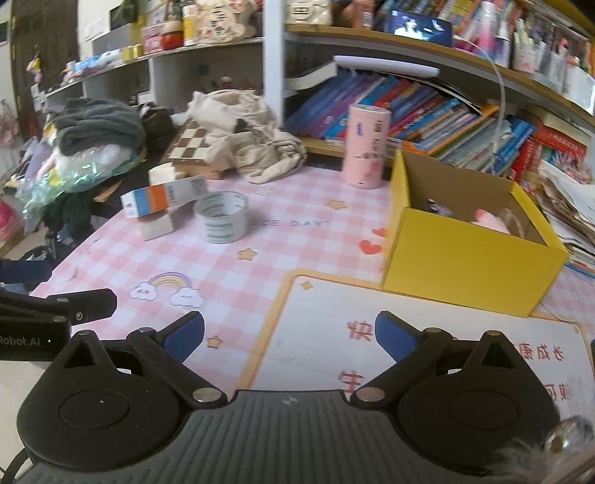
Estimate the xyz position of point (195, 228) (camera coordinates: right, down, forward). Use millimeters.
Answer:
(-148, -32, 427)

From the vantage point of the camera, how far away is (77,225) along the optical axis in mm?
458

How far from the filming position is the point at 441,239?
0.859ft

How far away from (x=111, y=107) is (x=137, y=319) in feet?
1.587

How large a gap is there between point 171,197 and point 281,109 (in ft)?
1.081

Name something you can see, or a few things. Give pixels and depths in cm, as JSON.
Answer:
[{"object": "yellow open box", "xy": [464, 256], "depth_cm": 26.3}, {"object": "pink cylinder", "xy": [366, 144], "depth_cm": 48.8}, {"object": "small white box", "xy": [158, 224], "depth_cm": 39.8}, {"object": "yellow-framed whiteboard", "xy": [310, 335], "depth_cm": 28.1}]

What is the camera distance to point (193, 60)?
2.567ft

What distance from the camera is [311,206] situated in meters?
0.483

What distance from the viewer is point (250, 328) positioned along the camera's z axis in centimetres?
28.5

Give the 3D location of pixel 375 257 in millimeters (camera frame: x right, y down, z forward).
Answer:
(123, 13, 379)

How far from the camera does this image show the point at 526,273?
243mm

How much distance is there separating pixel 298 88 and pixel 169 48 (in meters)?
0.406

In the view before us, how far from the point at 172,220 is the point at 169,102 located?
557 millimetres

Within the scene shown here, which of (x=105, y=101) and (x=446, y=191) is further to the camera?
(x=105, y=101)

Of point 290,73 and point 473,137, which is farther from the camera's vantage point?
point 290,73

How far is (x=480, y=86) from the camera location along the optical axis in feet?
1.656

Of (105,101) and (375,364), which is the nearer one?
(375,364)

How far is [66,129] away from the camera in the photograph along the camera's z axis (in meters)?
0.391
